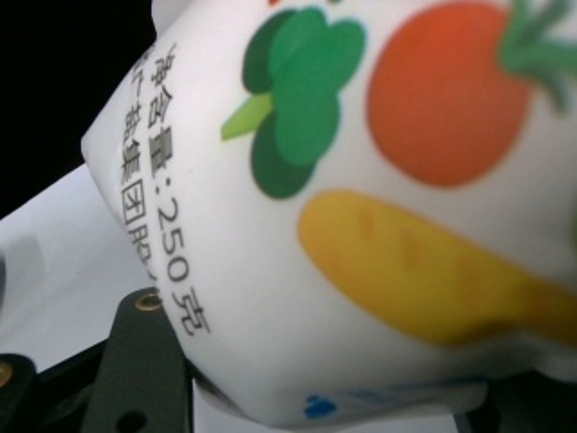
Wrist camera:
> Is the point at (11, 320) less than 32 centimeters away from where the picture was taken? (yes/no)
yes
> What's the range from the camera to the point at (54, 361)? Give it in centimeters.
19.5 centimeters
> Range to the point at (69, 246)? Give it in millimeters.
266 millimeters
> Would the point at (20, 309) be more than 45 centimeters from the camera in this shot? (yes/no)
no
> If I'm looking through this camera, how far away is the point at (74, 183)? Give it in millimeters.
335 millimeters
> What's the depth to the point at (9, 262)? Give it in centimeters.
27.9 centimeters
